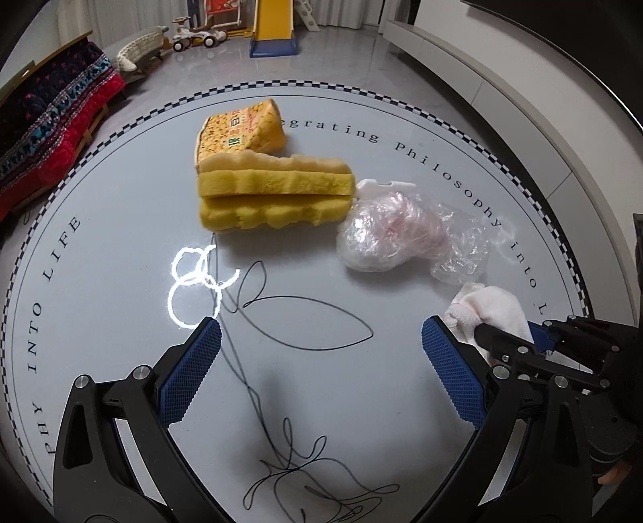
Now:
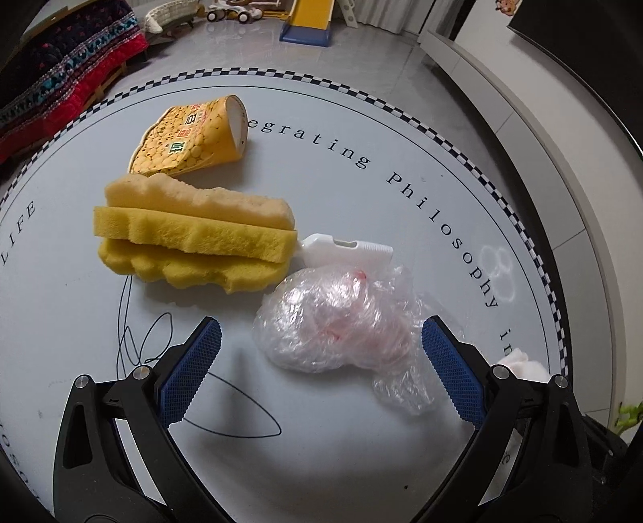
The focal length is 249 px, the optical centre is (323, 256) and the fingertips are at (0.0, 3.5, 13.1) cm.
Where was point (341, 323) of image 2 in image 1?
[398, 220]
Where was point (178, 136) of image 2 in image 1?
[231, 134]
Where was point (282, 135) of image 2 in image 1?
[308, 128]
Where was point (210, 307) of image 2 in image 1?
[295, 248]
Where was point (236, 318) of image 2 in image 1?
[318, 249]
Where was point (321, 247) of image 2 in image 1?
[369, 187]
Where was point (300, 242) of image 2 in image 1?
[356, 185]
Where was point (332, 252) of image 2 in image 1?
[377, 190]
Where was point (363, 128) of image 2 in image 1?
[366, 115]
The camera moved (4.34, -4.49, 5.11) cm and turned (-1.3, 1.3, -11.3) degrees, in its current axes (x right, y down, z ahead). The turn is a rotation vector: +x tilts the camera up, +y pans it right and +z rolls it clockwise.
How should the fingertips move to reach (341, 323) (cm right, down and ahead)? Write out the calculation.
In image 1: (398, 220)
Lens distortion: small
With the camera's turn undone = (398, 220) rotated by (1.3, -1.3, 11.3) degrees = (398, 229)
Shift in y = 229 − 323 = -94 px
Pixels from centre = 229 − 256 = -27 px
Depth = (focal length × move down − pixels from centre × move ahead) / shift = (249 × (-4.49) − (-27) × 5.11) / (-94) = (-1118.01 − (-137.97)) / (-94) = -980.04 / (-94) = 10.4 cm
Right of the camera = (x − centre x) × depth / focal length = (341 − 323) × 10.4 / 249 = 0.8 cm
Down from the camera = (y − centre y) × depth / focal length = (323 − 256) × 10.4 / 249 = 2.8 cm
Offset = (right, down, depth) − fingertips = (0.8, 2.8, 10.4) − (0.0, 3.5, 13.1) = (0.8, -0.7, -2.7) cm
Would the fingertips close on that exact spot? maybe
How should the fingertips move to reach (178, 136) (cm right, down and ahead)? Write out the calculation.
In image 1: (231, 134)
Lens distortion: too large to triangulate
Depth ≈ 15.3 cm
Right of the camera ≈ -11.2 cm
Down from the camera ≈ -9.3 cm
Offset = (right, down, depth) − fingertips = (-11.2, -9.3, 15.3) − (0.0, 3.5, 13.1) = (-11.2, -12.8, 2.2) cm
Would the fingertips close on that exact spot? no
